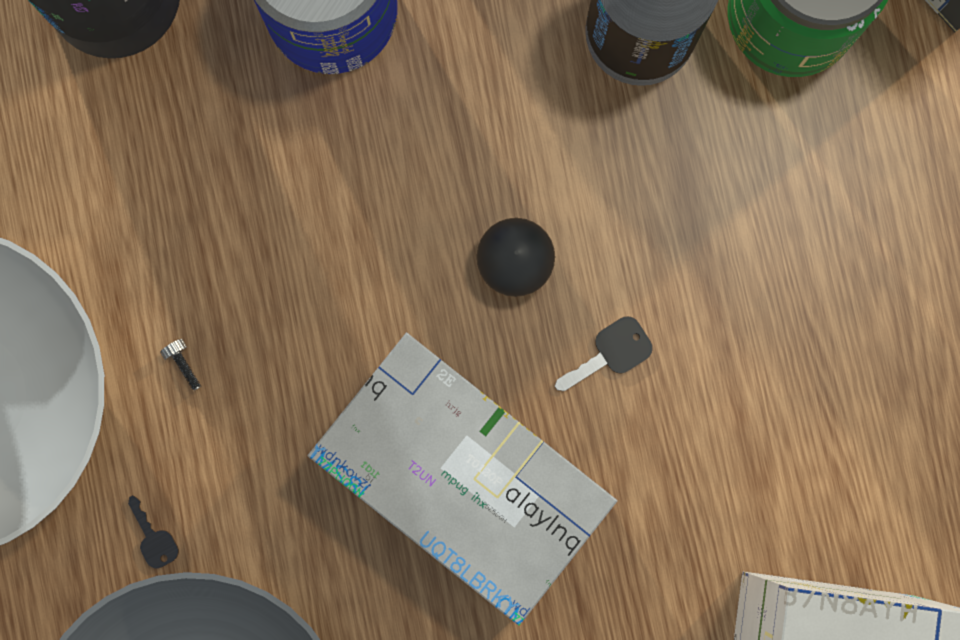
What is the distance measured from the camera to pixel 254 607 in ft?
3.356

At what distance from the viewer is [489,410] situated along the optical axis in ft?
3.248

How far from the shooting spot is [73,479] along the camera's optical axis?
1009mm

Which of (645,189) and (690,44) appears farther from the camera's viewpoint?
(645,189)

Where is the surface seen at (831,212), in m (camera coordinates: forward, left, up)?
(1.070, -0.195, 0.060)

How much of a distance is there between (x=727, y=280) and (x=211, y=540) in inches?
12.51

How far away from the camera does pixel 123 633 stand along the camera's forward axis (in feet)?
3.384

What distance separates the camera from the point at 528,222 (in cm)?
103.8

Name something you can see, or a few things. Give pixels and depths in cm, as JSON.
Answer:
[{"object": "ball", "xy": [515, 257], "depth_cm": 102.5}, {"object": "key", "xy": [153, 539], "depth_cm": 105.1}]

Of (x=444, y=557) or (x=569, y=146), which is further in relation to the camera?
(x=569, y=146)

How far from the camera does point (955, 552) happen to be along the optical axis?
1.054 m

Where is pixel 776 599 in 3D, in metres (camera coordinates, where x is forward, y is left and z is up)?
(0.926, -0.142, -0.134)

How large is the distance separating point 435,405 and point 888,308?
265 mm

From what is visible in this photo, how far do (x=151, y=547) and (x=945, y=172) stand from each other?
0.484 m

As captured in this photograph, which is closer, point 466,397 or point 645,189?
point 466,397

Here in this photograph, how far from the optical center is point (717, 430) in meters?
1.060

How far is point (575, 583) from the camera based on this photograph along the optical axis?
1.053m

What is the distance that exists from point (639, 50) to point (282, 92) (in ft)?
0.688
